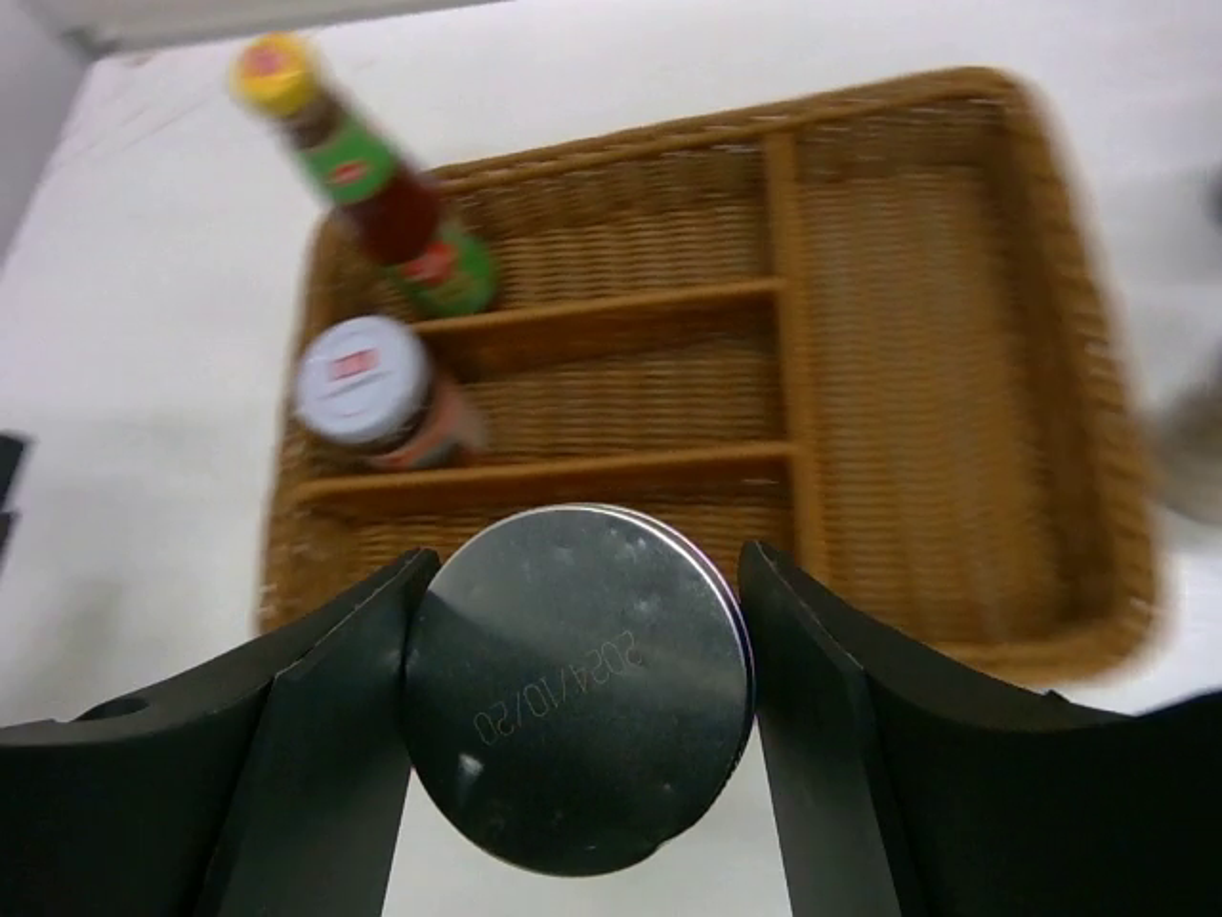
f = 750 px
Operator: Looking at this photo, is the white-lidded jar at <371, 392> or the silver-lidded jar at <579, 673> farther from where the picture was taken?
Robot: white-lidded jar
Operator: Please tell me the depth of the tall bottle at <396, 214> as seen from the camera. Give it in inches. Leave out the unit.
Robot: 14.0
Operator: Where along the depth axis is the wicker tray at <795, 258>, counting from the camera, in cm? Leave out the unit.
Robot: 35.8
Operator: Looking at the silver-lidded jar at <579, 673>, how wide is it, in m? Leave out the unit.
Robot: 0.054
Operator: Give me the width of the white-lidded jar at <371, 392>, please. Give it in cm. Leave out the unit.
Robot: 5.7
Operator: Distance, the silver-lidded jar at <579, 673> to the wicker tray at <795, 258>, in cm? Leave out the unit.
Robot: 29.1
